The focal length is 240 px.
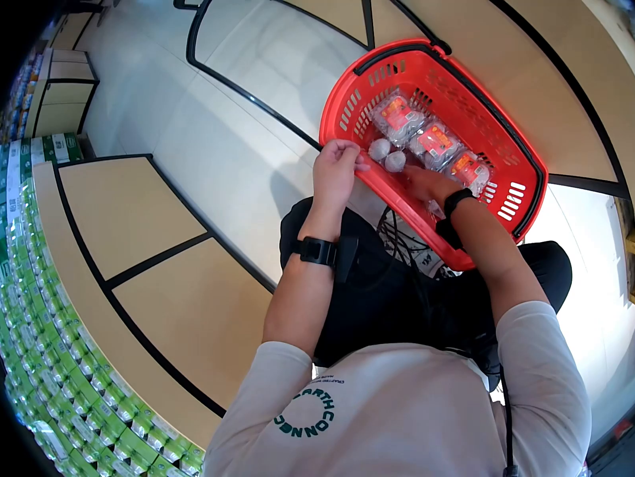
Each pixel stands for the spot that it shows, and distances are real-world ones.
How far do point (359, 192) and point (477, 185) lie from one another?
1.240ft

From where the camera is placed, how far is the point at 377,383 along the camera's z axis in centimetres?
26.4

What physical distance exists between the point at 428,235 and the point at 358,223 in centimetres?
14.0

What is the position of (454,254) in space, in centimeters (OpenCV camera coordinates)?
(27.4, 3.2, 43.7)

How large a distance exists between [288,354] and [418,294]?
9.00 inches

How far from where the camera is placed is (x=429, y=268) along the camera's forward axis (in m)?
0.773

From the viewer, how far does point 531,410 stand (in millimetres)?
119

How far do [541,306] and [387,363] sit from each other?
225 millimetres

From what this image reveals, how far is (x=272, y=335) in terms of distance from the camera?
0.359 metres

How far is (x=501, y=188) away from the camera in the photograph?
484mm

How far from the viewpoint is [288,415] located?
226 millimetres

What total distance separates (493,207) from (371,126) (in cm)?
42.0

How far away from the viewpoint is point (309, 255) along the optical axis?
35.5cm

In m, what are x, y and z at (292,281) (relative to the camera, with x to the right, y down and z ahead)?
(-0.038, 0.063, 0.359)

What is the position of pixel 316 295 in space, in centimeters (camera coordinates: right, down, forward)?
(-0.3, 8.5, 36.1)

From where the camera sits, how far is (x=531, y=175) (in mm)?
352

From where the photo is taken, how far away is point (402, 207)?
43.9cm

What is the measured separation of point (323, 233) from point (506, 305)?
0.282 meters
